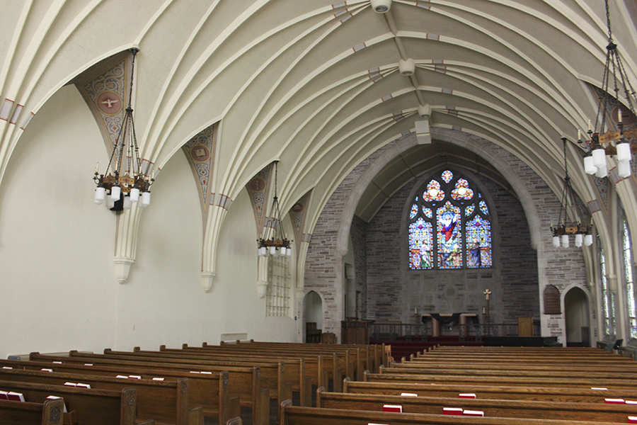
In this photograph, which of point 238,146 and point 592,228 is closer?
point 238,146

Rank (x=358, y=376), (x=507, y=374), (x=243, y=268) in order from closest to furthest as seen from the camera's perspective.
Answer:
(x=507, y=374)
(x=358, y=376)
(x=243, y=268)

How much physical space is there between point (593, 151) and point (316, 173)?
1138 centimetres

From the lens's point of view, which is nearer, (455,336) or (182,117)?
(182,117)

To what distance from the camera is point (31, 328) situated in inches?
305

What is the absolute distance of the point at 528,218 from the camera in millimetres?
16406

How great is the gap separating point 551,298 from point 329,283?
6.94 meters

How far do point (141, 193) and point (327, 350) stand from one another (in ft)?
14.6

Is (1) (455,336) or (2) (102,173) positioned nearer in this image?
(2) (102,173)

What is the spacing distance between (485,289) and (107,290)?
16.3m

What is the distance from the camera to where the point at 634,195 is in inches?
407

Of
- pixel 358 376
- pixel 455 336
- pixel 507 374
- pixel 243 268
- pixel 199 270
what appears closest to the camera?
pixel 507 374

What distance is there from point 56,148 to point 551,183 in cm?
1349

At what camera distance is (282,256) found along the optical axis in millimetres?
17125

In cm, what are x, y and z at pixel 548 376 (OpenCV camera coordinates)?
(232, 165, 527)

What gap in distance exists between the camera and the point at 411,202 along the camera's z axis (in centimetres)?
2319

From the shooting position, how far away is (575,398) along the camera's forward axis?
12.6 ft

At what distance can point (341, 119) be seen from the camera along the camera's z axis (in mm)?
15789

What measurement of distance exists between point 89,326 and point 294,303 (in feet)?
31.3

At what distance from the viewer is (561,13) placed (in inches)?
344

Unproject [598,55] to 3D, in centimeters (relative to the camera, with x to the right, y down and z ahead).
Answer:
(460, -258, 862)

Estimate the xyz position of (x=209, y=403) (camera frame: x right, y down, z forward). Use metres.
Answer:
(-0.99, 1.74, 4.77)

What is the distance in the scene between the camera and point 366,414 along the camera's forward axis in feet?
9.36
